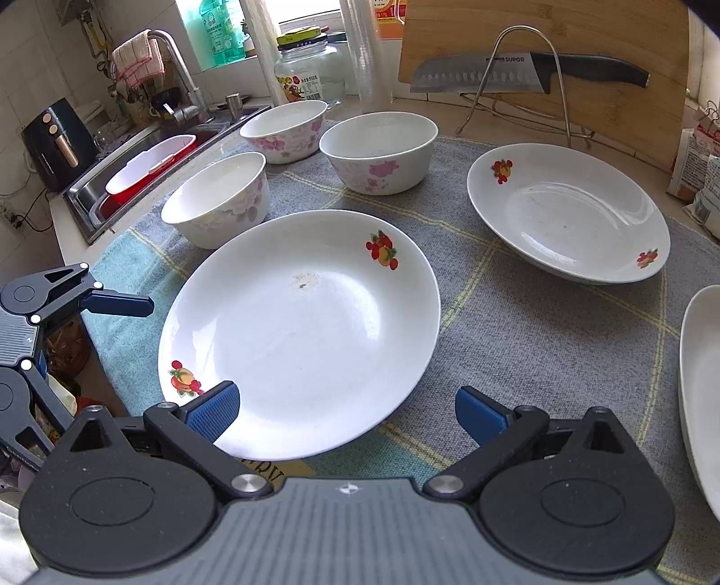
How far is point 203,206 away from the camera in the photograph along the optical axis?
1.012 ft

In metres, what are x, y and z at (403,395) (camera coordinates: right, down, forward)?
(0.025, 0.039, 0.146)

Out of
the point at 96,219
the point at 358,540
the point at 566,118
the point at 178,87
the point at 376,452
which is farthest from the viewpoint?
the point at 178,87

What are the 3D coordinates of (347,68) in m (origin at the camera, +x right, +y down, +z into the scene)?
(-0.001, -0.402, 0.459)

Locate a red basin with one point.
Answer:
(149, 166)

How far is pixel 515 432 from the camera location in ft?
0.239

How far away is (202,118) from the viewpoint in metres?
0.635

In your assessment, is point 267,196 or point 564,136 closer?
point 267,196

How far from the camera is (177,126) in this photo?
0.625m

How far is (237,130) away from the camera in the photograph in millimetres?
523

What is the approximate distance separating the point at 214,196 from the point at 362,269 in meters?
0.189

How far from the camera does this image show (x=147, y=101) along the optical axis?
2.712ft

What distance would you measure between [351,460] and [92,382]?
143.2 centimetres

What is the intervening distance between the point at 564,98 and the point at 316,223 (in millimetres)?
281

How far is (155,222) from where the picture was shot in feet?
1.198

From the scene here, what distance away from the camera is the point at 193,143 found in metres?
0.524

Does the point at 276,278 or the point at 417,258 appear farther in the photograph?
the point at 276,278

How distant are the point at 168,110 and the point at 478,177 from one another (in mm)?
727
